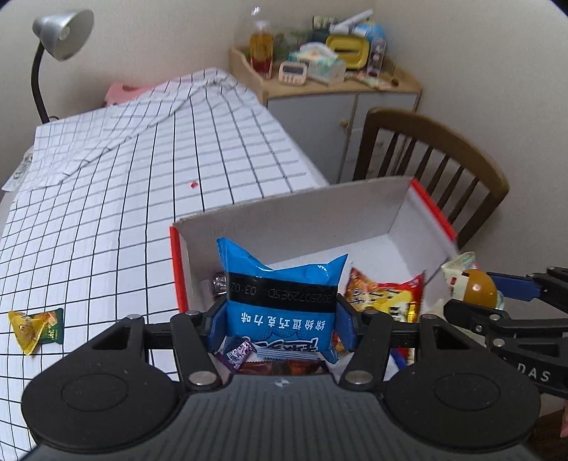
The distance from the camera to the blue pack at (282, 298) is 12.2 cm.
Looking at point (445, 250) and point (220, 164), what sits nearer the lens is point (445, 250).
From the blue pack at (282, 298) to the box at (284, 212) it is 15.8 cm.
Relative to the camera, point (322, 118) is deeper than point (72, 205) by 32.2 cm.
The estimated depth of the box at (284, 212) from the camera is 27.1 cm.
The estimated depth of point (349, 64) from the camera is 75.9 cm.
